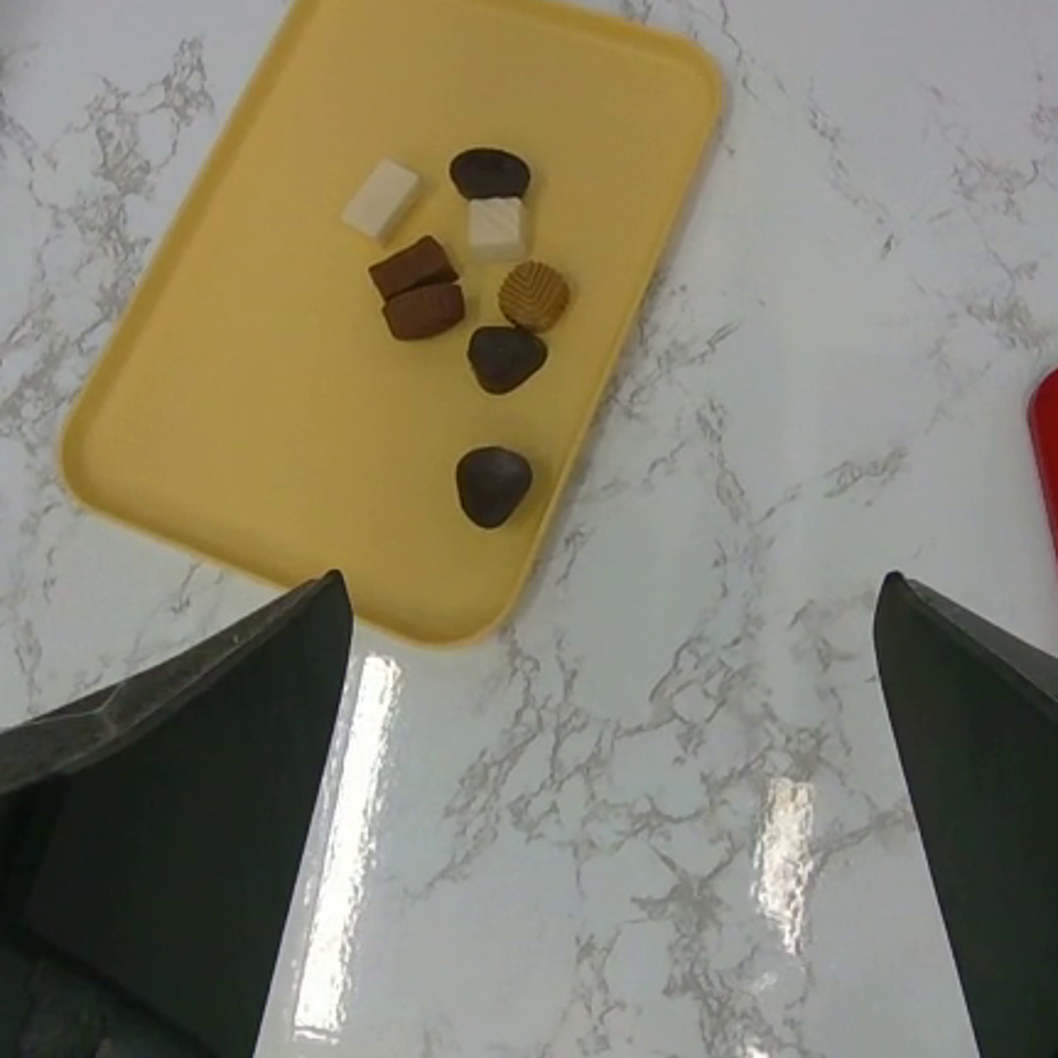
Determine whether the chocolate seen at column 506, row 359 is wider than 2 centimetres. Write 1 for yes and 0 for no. 1
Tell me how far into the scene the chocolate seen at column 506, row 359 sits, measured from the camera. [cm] About 41.3 centimetres
